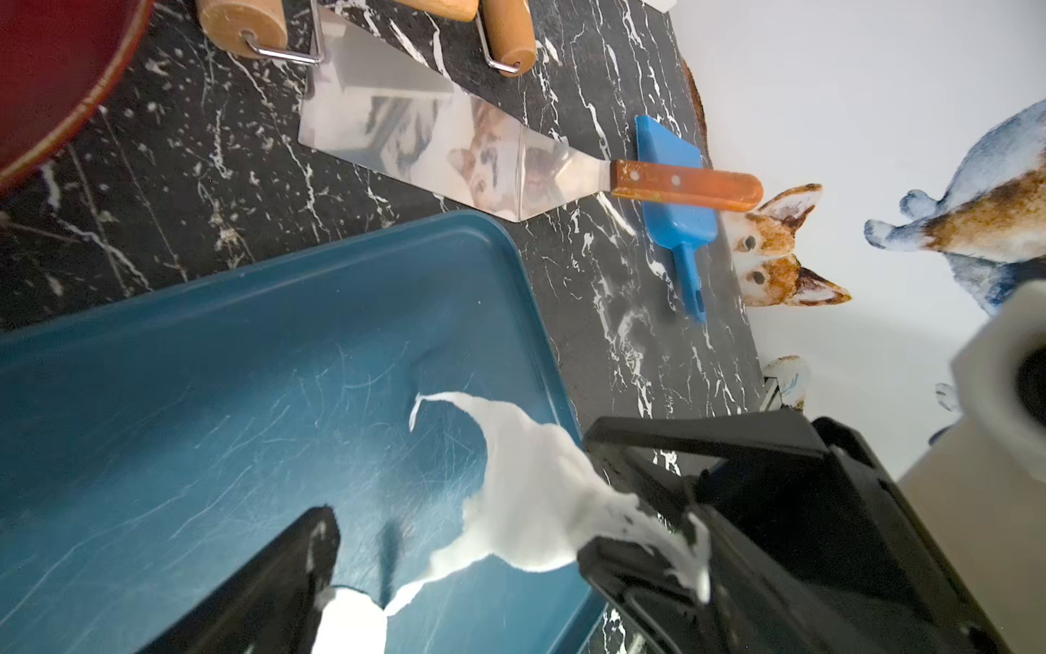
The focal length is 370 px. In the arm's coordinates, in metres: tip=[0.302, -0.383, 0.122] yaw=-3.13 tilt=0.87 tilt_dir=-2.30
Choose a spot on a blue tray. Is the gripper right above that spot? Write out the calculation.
Blue tray: pixel (205, 407)
Where the gripper would land: (377, 456)
Offset right in the picture ≈ -0.065 m
Offset up in the picture ≈ 0.025 m
Picture right, in the arm's axes = (cos(yaw), sin(yaw)) = (cos(-3.13), sin(-3.13)) = (-1.000, -0.012)
Picture up, in the arm's axes = (-sin(yaw), cos(yaw)) = (0.012, -1.000)
Move = offset right × picture right + offset up × picture up = -0.065 × (-1.000, -0.012) + 0.025 × (0.012, -1.000) = (0.065, -0.024) m
Goal = tip + move = (0.302, -0.383) + (0.065, -0.024) = (0.367, -0.407) m
Distance to move = √(0.065² + (-0.024)²) = 0.069 m
Lined up (within 0.02 m)? 0.069 ≥ 0.02, so no
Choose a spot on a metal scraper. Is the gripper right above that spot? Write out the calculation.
Metal scraper: pixel (387, 114)
Where the gripper would land: (377, 456)
Offset right in the picture ≈ -0.001 m
Offset up in the picture ≈ 0.165 m
Picture right, in the arm's axes = (cos(yaw), sin(yaw)) = (cos(-3.13), sin(-3.13)) = (-1.000, -0.012)
Picture up, in the arm's axes = (-sin(yaw), cos(yaw)) = (0.012, -1.000)
Move = offset right × picture right + offset up × picture up = -0.001 × (-1.000, -0.012) + 0.165 × (0.012, -1.000) = (0.003, -0.165) m
Goal = tip + move = (0.302, -0.383) + (0.003, -0.165) = (0.305, -0.548) m
Distance to move = √(0.003² + (-0.165)²) = 0.165 m
Lined up (within 0.02 m)? 0.165 ≥ 0.02, so no
